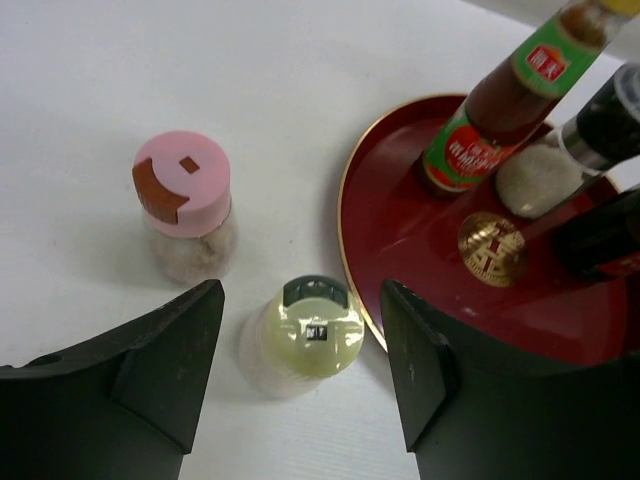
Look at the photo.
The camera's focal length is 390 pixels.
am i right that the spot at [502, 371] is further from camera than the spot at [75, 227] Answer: no
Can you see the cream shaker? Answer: yes
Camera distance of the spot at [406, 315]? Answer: 10.8 cm
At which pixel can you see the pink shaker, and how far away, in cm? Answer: [183, 205], 18.5 cm
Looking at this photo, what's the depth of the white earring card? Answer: no white earring card in view
